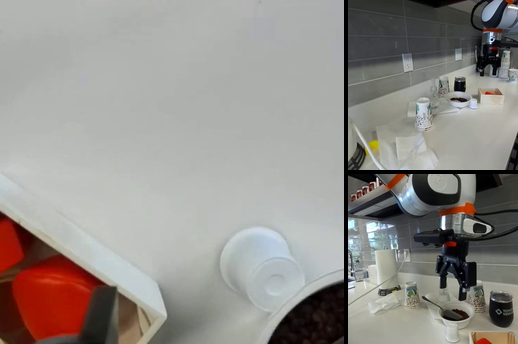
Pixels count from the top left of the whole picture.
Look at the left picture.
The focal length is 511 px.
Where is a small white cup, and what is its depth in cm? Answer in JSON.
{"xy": [260, 266], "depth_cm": 31.2}
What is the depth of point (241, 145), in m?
0.338
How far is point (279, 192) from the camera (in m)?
0.348
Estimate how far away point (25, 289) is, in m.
0.297
